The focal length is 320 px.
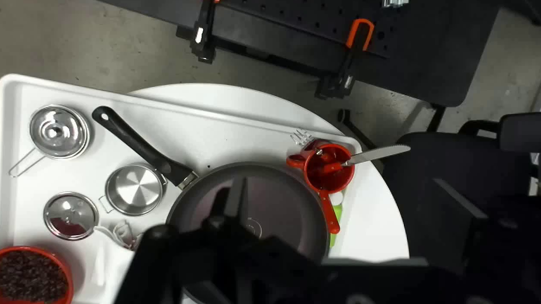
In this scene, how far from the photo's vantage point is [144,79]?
1277 millimetres

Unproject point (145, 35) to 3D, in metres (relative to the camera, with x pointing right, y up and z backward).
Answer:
(-0.493, 0.458, -1.254)

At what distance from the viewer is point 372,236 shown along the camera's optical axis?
0.664 m

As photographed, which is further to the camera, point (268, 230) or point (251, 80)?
point (251, 80)

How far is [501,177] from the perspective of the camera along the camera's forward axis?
0.876 m

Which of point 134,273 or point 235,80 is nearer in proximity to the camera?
point 134,273

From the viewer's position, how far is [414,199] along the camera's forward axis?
2.802 feet

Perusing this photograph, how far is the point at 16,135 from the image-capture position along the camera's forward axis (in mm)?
561

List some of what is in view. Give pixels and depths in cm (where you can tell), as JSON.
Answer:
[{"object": "wire-handled pan", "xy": [86, 135]}, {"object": "loose lid", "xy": [70, 216], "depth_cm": 60.3}, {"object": "knife", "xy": [382, 153], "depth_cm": 55.4}, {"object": "white tray", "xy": [229, 144], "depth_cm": 60.1}, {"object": "pot", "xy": [134, 188], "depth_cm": 59.4}, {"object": "table", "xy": [380, 229], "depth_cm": 66.3}]

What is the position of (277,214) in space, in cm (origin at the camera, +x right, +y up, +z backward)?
(1.4, -12.1, -61.2)

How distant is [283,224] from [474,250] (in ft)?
1.750

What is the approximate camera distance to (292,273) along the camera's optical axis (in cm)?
8.4

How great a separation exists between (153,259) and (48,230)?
0.663m

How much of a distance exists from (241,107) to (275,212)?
0.696 feet

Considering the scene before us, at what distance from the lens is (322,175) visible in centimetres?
58.5

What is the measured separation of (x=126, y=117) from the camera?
0.576 m

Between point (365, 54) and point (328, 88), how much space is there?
0.073m

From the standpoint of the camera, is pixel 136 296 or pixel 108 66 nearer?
pixel 136 296
